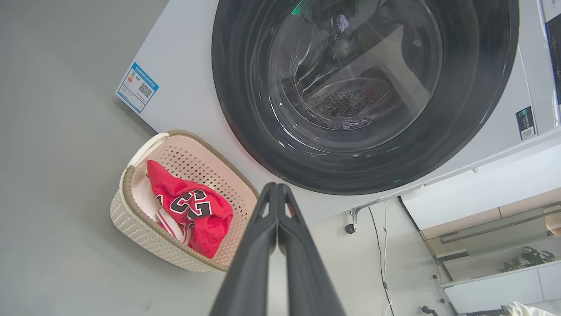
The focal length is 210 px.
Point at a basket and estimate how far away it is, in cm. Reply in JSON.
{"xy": [191, 160], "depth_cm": 50.5}
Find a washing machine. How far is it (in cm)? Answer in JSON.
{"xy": [357, 98], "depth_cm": 43.0}
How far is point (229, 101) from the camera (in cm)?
40.7
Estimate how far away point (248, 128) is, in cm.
43.4
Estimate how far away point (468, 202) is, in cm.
307.9
